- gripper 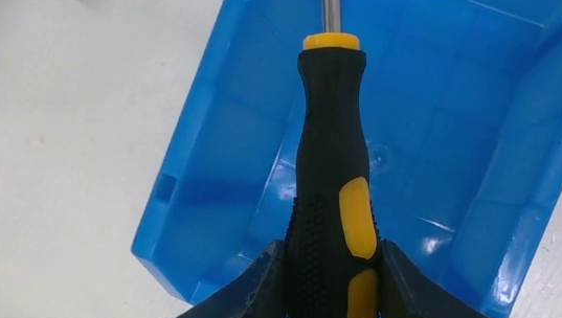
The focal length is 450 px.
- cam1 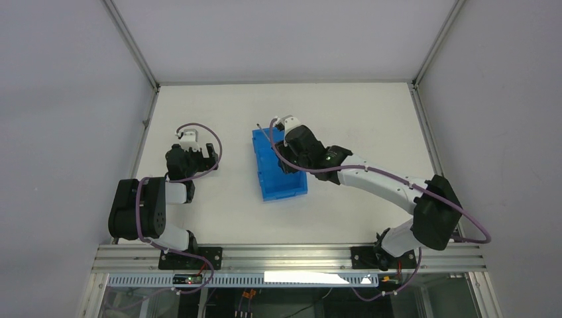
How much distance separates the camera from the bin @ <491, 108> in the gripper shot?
Approx. 10.2 inches
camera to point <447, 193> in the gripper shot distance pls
Approx. 10.3 inches
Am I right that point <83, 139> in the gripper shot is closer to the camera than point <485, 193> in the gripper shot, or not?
Nope
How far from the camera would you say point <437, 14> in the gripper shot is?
Approx. 10.7 inches
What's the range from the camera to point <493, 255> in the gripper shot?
Approx. 6.8 inches
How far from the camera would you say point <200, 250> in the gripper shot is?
Approx. 9.2 inches
